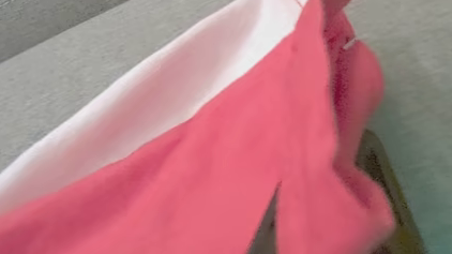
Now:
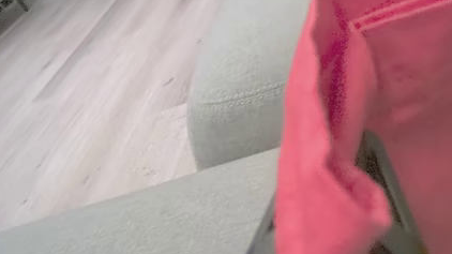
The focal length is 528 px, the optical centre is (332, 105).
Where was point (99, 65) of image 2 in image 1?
out of view
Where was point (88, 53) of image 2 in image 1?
out of view
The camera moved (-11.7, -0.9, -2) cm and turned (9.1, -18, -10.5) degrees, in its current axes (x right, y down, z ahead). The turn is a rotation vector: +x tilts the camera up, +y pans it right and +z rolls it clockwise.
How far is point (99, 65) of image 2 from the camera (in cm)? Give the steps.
Match in image 1: out of view, so can't triangulate
Depth ≈ 172.3 cm
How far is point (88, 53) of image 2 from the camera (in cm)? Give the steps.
Match in image 1: out of view, so can't triangulate
Depth ≈ 187.1 cm
